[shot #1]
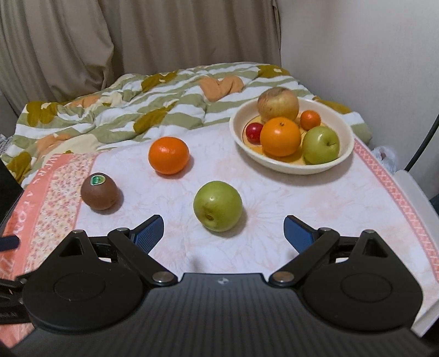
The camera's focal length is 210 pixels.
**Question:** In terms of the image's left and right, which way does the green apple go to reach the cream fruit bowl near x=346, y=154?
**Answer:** right

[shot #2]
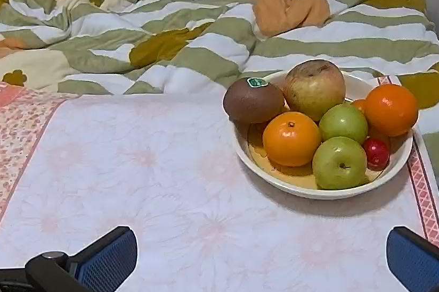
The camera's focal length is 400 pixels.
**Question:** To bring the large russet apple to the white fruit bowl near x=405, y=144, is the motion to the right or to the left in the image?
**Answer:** right

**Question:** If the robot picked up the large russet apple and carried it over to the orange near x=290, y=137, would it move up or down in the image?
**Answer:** down

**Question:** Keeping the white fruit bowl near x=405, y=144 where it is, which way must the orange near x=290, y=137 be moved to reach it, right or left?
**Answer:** right

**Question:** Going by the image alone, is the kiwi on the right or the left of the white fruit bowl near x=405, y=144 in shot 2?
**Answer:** left

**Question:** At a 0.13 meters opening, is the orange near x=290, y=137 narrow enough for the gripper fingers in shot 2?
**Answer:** Yes

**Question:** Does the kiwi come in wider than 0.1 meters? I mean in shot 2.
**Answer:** No

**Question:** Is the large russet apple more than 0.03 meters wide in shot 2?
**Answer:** Yes

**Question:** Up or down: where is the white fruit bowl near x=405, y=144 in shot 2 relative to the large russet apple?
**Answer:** down

